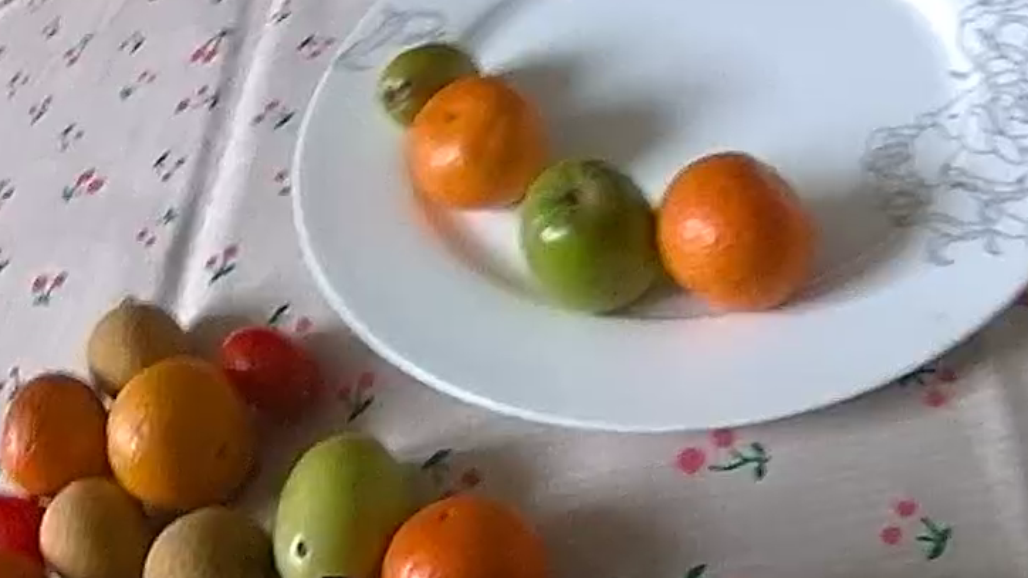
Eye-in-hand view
Which is safer from a crop that removes the bottom part of the photo, the green fruit near (x=588, y=225) or the orange near (x=469, y=577)? the green fruit
Suppose the image were accidentally flipped horizontally. Would the green fruit near (x=588, y=225) then show up to the left or right of the green apple near (x=422, y=70)? left
